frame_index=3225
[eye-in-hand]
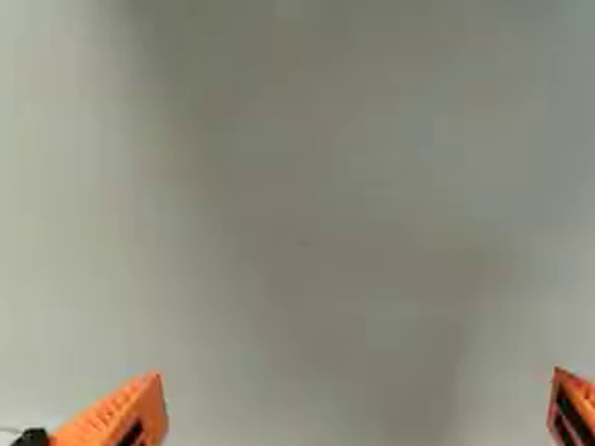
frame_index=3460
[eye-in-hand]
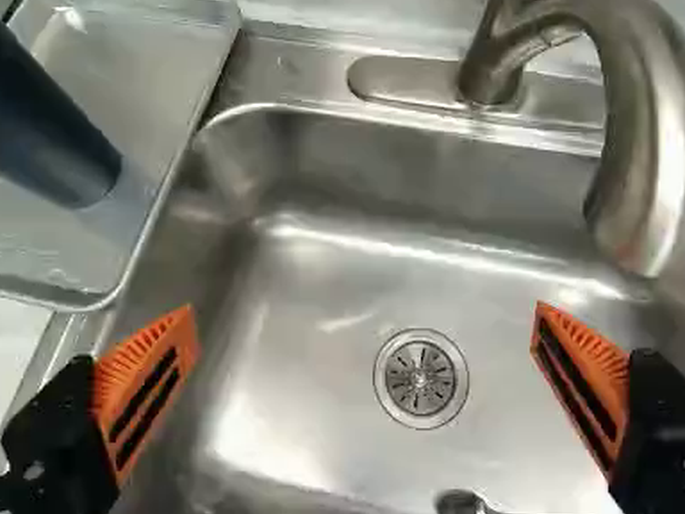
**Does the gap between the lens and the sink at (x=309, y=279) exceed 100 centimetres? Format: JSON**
{"answer": false}

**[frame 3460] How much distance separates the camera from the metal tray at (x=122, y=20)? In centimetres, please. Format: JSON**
{"answer_cm": 44.8}

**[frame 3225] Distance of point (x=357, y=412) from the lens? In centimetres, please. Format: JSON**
{"answer_cm": 34.5}

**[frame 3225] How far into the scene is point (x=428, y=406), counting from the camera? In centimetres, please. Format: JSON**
{"answer_cm": 32.7}

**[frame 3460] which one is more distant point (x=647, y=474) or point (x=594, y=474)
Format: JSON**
{"answer": "point (x=594, y=474)"}

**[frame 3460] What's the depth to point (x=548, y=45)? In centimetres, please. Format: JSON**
{"answer_cm": 24.7}

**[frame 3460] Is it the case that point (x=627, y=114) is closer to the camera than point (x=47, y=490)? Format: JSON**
{"answer": false}

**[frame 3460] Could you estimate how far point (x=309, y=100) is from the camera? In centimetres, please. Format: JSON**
{"answer_cm": 40.3}

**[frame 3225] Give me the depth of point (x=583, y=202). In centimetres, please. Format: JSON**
{"answer_cm": 24.1}

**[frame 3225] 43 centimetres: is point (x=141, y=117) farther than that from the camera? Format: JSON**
{"answer": false}

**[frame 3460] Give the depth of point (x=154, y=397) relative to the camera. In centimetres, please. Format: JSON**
{"answer_cm": 15.6}

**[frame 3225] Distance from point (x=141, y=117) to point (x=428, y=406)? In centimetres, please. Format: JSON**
{"answer_cm": 25.9}

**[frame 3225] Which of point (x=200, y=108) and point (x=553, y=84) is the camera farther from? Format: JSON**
{"answer": "point (x=200, y=108)"}

